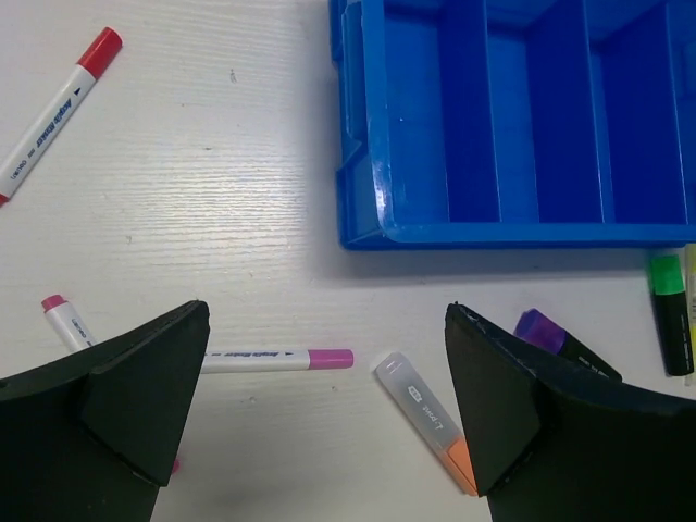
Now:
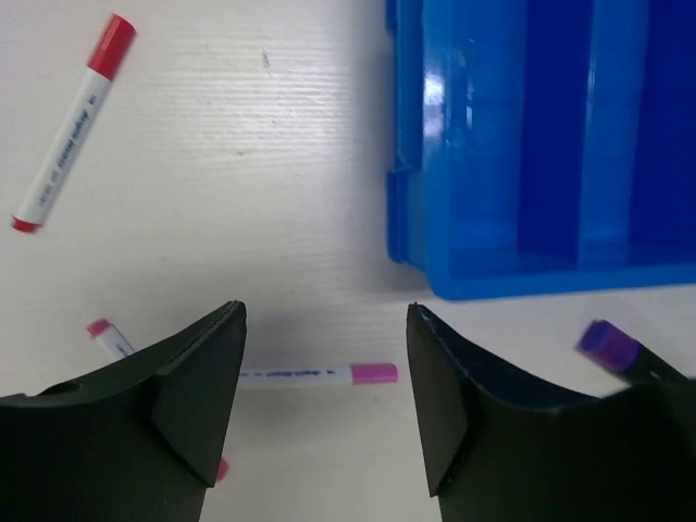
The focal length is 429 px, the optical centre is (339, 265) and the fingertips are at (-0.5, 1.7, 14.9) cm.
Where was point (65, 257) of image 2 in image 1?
[30, 230]
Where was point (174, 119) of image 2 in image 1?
[149, 116]
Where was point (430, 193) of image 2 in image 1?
[374, 148]
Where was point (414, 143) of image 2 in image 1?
[360, 119]
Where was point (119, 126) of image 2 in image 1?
[99, 116]
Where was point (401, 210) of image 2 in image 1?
[350, 197]
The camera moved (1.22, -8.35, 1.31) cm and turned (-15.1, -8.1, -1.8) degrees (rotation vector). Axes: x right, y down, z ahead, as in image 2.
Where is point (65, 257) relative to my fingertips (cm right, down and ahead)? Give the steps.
In image 1: (30, 230)
Lens distortion: small
With the camera's turn undone = (30, 230) rotated by (15.1, 8.1, 1.8) degrees = (103, 110)
Parallax in y = 110 - 257 = -147 px
Pixels from centre = 110 - 265 = -155 px
Depth = (focal length × move down - pixels from centre × move ahead) / parallax = (429 × (-8.35) - (-155) × 1.31) / (-147) = (-3582.15 - (-203.05)) / (-147) = -3379.1 / (-147) = 23.0 cm
Right of the camera ≈ -14.9 cm
Down from the camera ≈ -0.4 cm
From the fingertips = (right, down, depth) - fingertips = (-14.9, -0.4, 23.0) - (-0.5, 1.7, 14.9) = (-14.4, -2.1, 8.1) cm
Between the fingers? no
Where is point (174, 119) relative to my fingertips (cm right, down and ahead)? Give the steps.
In image 1: (149, 116)
Lens distortion: small
With the camera's turn undone = (149, 116) rotated by (15.1, 8.1, 1.8) degrees = (204, -20)
Parallax in y = -20 - 119 = -139 px
Pixels from centre = -20 - 265 = -285 px
Depth = (focal length × move down - pixels from centre × move ahead) / parallax = (429 × (-8.35) - (-285) × 1.31) / (-139) = (-3582.15 - (-373.35)) / (-139) = -3208.8 / (-139) = 23.1 cm
Right of the camera = (x - centre x) × depth / focal length = (174 - 339) × 23.1 / 429 = -8.9 cm
Down from the camera = (y - centre y) × depth / focal length = (119 - 265) × 23.1 / 429 = -7.9 cm
From the fingertips = (right, down, depth) - fingertips = (-8.9, -7.9, 23.1) - (-0.5, 1.7, 14.9) = (-8.4, -9.6, 8.2) cm
Between the fingers? no
